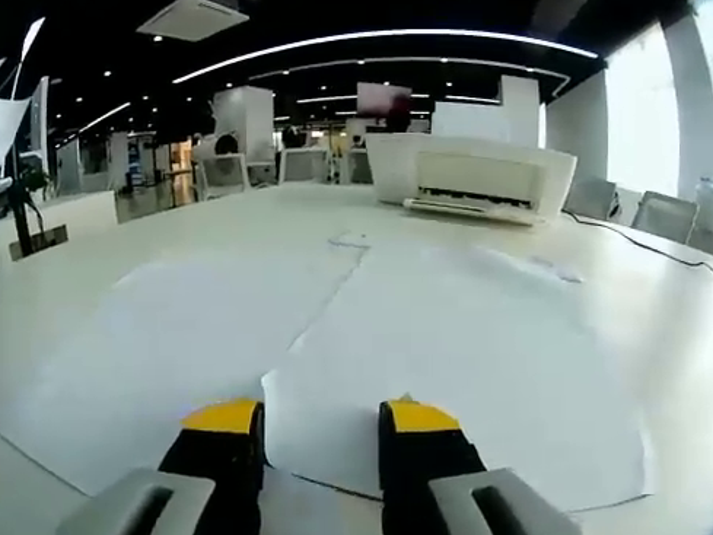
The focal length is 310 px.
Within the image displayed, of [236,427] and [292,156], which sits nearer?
[236,427]

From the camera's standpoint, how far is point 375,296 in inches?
9.03

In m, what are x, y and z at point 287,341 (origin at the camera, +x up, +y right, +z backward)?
(-0.043, -0.039, -0.170)

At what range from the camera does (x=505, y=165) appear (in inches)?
20.74

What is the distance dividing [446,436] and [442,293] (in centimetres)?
17.0

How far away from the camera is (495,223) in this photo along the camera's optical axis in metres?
0.514

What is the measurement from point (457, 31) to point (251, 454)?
4323 mm

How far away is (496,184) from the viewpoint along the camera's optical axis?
1.845 ft

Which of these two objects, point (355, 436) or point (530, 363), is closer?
point (355, 436)

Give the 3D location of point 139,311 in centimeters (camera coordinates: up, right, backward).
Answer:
(-3.3, -15.8, -18.3)

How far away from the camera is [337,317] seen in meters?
0.200

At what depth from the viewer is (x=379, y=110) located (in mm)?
2824

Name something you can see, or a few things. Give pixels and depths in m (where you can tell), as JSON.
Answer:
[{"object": "white table", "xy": [669, 349]}, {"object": "white printer", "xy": [473, 174], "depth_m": 0.566}, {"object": "small paper", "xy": [356, 239], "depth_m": 0.375}]

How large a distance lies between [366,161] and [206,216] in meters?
1.959

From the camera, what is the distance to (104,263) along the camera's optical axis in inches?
10.76

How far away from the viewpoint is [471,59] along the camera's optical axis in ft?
13.035

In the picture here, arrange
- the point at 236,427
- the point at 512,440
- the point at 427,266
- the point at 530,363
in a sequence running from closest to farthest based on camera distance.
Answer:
the point at 236,427 < the point at 512,440 < the point at 530,363 < the point at 427,266

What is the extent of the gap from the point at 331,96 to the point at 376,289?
5.868 m
